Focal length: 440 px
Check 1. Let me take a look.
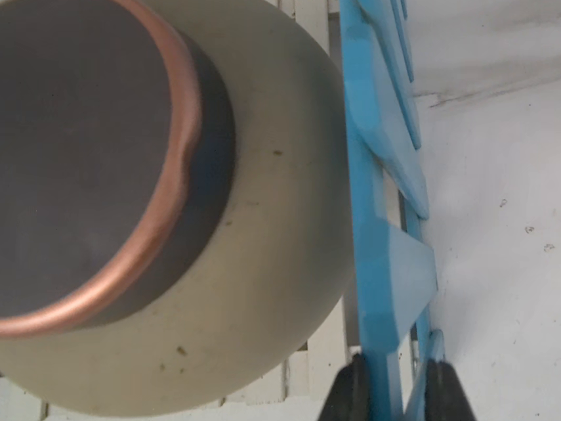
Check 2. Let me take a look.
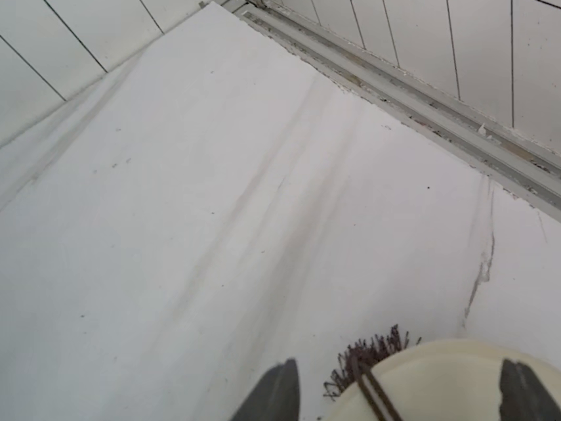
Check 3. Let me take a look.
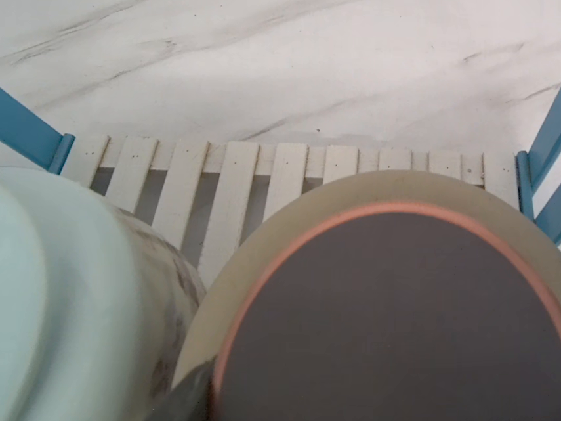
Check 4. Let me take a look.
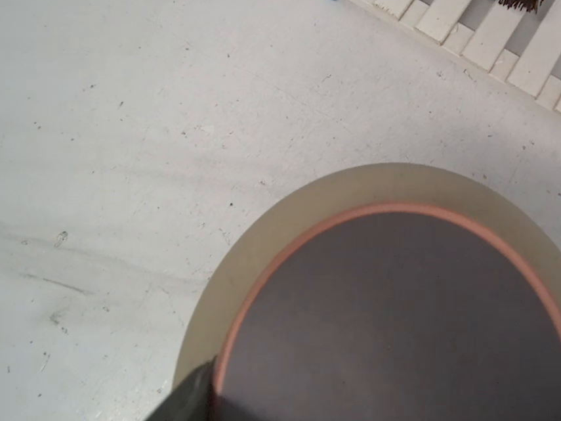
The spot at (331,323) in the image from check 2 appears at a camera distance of 28.5 centimeters.
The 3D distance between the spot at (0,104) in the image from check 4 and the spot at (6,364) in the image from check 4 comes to 14.6 centimeters.
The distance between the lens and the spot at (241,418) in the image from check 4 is 8.5 centimeters.
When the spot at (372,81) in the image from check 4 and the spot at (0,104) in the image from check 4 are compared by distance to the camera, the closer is the spot at (372,81) in the image from check 4.
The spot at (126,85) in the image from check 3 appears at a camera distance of 34.5 centimeters.
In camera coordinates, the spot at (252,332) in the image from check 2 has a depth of 30.6 centimeters.
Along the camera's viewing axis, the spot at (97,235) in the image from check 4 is 28.3 centimeters out.
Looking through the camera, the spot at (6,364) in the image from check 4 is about 27.8 centimeters away.
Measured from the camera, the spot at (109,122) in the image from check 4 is 30.1 centimeters away.
